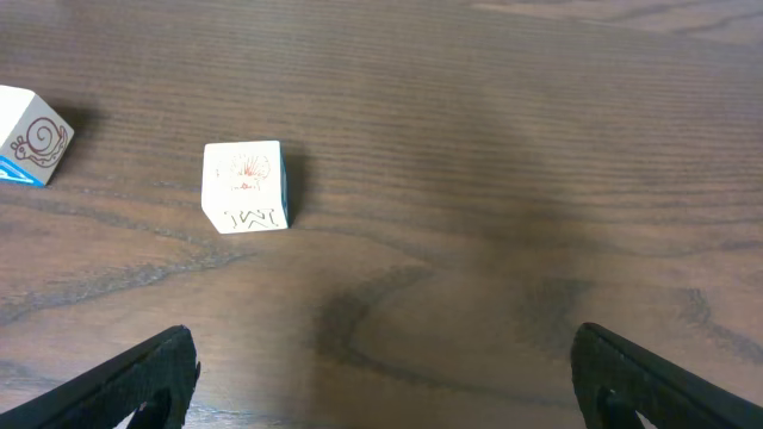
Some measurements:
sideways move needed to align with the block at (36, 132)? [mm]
143 millimeters to the left
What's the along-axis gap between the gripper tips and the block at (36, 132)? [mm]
around 86 millimeters
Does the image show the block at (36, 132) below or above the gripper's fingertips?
above
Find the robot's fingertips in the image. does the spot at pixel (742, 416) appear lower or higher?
lower
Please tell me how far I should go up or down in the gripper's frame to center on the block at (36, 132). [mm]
35 millimeters up
